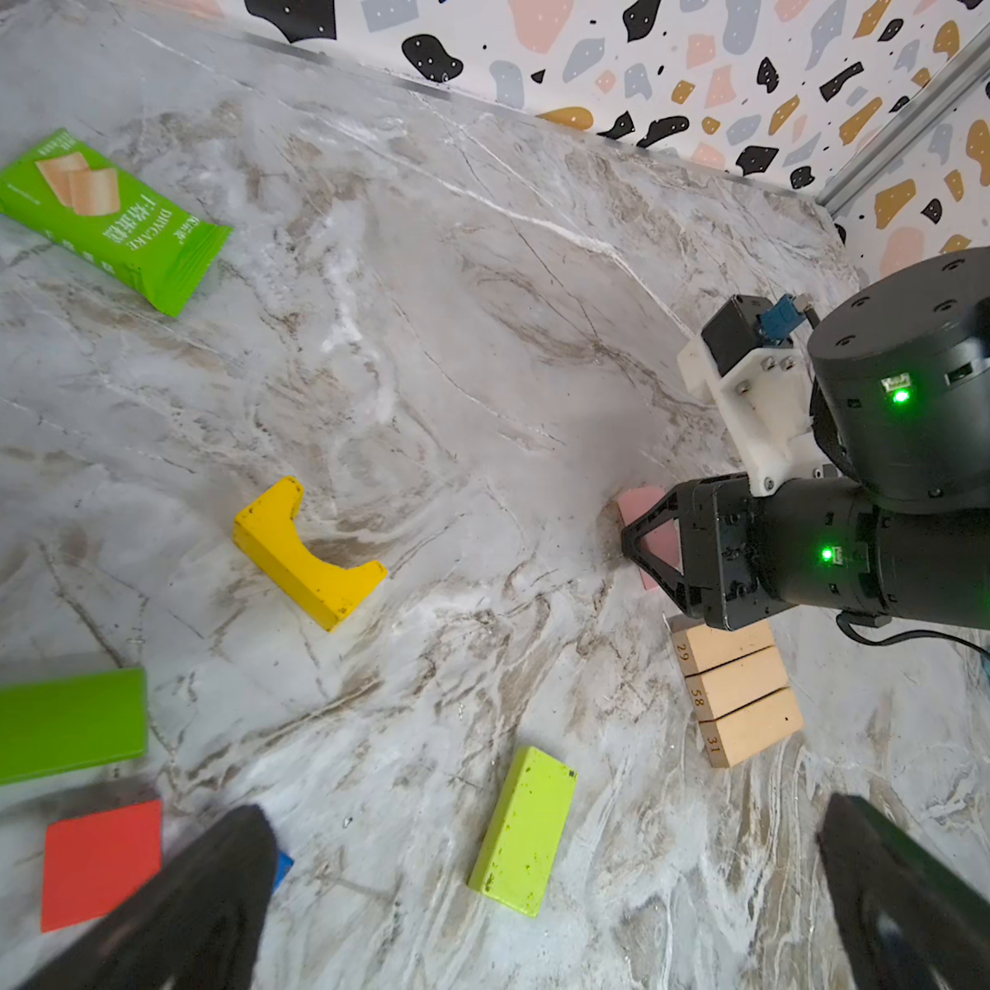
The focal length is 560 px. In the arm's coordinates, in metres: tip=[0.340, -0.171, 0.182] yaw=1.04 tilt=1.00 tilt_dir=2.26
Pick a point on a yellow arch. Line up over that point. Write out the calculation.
Yellow arch: pixel (304, 558)
Where the gripper would land: (346, 823)
Gap right in the picture: about -0.037 m
Gap up in the picture: about 0.093 m
Picture right, in the arm's axes = (cos(yaw), sin(yaw)) = (cos(1.04), sin(1.04)) = (0.506, 0.862)
Picture up, in the arm's axes = (-sin(yaw), cos(yaw)) = (-0.862, 0.506)
Move = gap right * picture right + gap up * picture up = -0.037 * (0.506, 0.862) + 0.093 * (-0.862, 0.506) = (-0.099, 0.015) m
Goal = tip + move = (0.340, -0.171) + (-0.099, 0.015) = (0.241, -0.156) m
Distance to move = sqrt((-0.099)^2 + 0.015^2) = 0.100 m
Lined up already (within 0.02 m)? 0.100 >= 0.02, so no
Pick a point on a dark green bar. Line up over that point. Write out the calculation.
Dark green bar: pixel (21, 732)
Where the gripper would land: (346, 823)
Gap right in the picture: about -0.111 m
Gap up in the picture: about 0.027 m
Picture right, in the arm's axes = (cos(yaw), sin(yaw)) = (cos(1.04), sin(1.04)) = (0.506, 0.862)
Picture up, in the arm's axes = (-sin(yaw), cos(yaw)) = (-0.862, 0.506)
Move = gap right * picture right + gap up * picture up = -0.111 * (0.506, 0.862) + 0.027 * (-0.862, 0.506) = (-0.079, -0.082) m
Goal = tip + move = (0.340, -0.171) + (-0.079, -0.082) = (0.261, -0.253) m
Distance to move = sqrt((-0.079)^2 + (-0.082)^2) = 0.114 m
Lined up already (within 0.02 m)? 0.114 >= 0.02, so no
